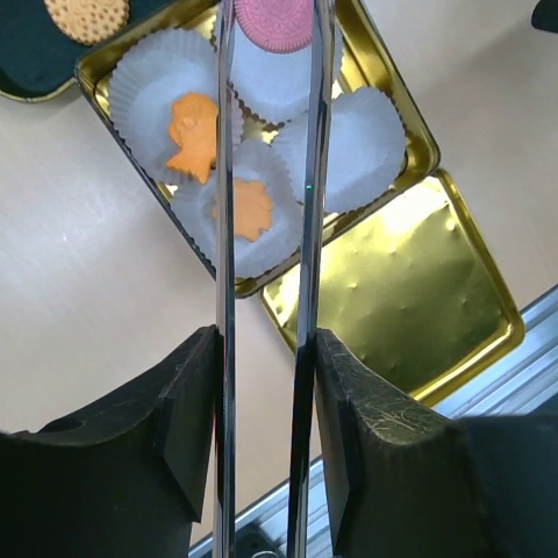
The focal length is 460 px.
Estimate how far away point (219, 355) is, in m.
0.140
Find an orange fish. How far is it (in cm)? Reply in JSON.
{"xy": [192, 128], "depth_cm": 29.0}
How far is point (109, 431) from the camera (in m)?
0.068
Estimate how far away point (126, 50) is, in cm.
27.7
